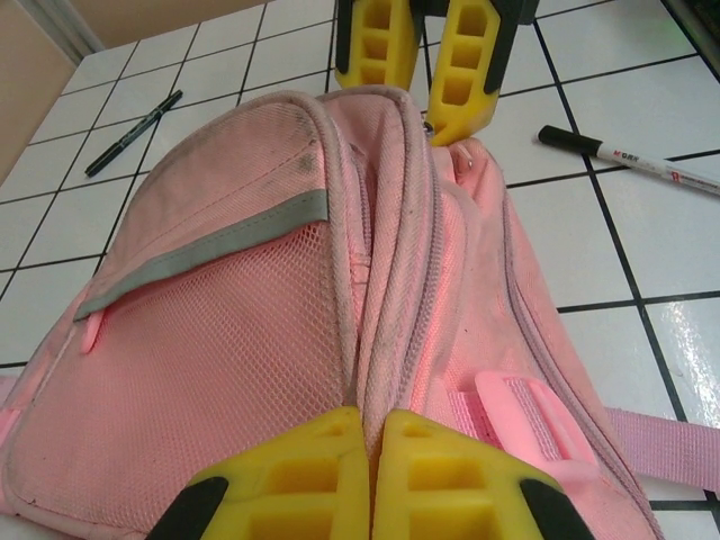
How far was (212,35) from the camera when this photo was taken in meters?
0.579

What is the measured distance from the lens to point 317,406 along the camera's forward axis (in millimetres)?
109

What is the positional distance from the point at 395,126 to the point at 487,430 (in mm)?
84

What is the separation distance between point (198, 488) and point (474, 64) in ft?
0.547

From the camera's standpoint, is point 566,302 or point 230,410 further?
point 566,302

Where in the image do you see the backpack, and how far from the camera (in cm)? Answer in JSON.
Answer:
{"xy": [225, 338], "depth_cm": 14.0}

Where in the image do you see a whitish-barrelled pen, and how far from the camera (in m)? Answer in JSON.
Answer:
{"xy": [647, 167], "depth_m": 0.285}

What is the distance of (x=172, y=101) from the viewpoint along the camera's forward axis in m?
0.504

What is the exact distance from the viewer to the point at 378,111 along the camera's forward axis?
0.130 m

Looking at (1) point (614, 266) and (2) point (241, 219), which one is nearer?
(2) point (241, 219)

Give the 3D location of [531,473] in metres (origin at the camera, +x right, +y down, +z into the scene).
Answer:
(0.026, 0.030, 0.067)

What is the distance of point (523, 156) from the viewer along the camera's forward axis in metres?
0.322

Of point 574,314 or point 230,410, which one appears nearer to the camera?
point 230,410

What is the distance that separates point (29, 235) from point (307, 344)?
45.9 centimetres

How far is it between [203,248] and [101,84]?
575mm

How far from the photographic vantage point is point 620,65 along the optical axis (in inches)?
13.59

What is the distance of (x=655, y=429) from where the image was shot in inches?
8.16

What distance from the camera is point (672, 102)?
0.311 m

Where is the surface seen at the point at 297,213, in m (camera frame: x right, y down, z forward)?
(-0.017, -0.017, 0.124)
